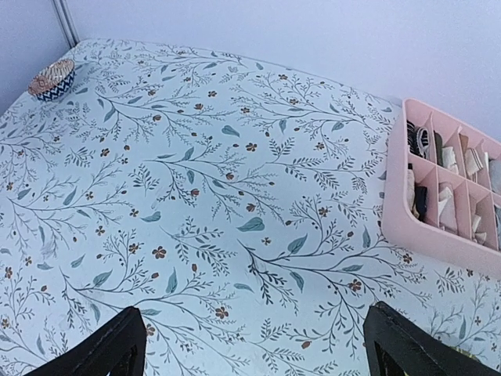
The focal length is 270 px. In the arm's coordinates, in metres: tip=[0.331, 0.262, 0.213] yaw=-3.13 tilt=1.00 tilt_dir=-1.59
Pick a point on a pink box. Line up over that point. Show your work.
Pink box: pixel (425, 238)
Where the gripper would land: (247, 330)
Gap right in the picture ≈ 0.211 m
Gap up in the picture ≈ 0.081 m
Picture right, in the arm's axes = (cos(yaw), sin(yaw)) = (cos(-3.13), sin(-3.13)) = (-1.000, -0.012)
Picture up, in the arm's axes = (-sin(yaw), cos(yaw)) = (0.012, -1.000)
Move = gap right × picture right + gap up × picture up = 0.211 × (-1.000, -0.012) + 0.081 × (0.012, -1.000) = (-0.210, -0.084) m
Target = tip + move = (0.331, 0.262) + (-0.210, -0.084) = (0.121, 0.178) m
Distance to move = √((-0.210)² + (-0.084)²) = 0.226 m
Lined up already (within 0.02 m)? 0.226 ≥ 0.02, so no
